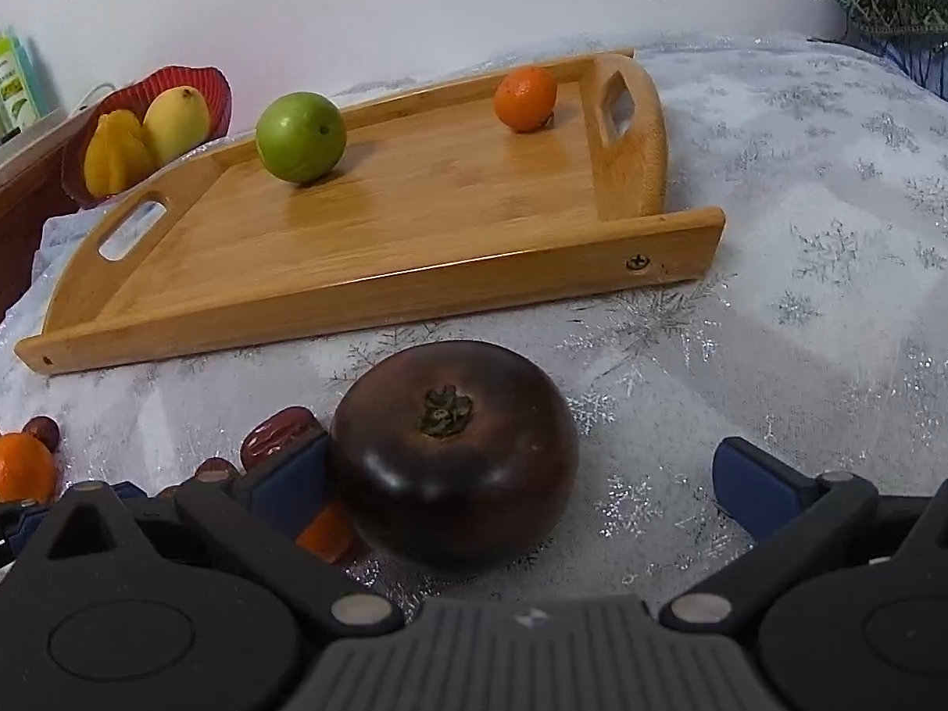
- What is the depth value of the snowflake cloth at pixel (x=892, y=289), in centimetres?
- Roughly 18.9 cm.
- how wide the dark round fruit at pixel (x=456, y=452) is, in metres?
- 0.056 m or so.
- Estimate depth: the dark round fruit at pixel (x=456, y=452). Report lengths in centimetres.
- Roughly 11.6 cm.
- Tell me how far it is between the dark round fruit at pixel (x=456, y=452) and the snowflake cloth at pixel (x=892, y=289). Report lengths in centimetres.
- Best guess: 17.1 cm.
